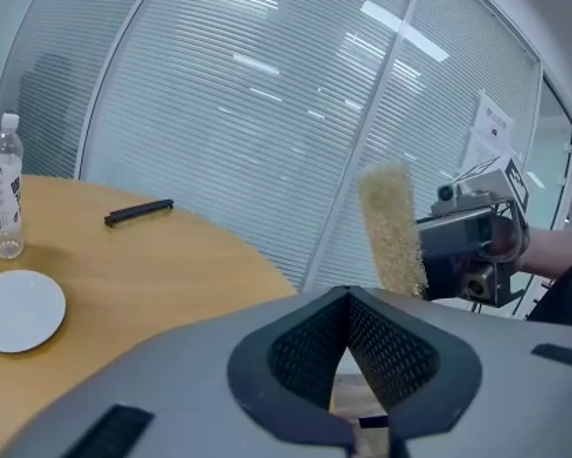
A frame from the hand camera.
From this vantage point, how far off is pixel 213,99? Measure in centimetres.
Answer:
~67.1 cm
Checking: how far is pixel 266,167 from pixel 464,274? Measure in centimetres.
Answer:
~69.2 cm
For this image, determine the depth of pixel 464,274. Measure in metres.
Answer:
~0.160 m
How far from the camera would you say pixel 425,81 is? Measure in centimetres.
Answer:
~58.8 cm
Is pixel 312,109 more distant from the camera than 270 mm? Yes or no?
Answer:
Yes
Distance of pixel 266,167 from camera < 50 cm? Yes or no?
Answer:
No
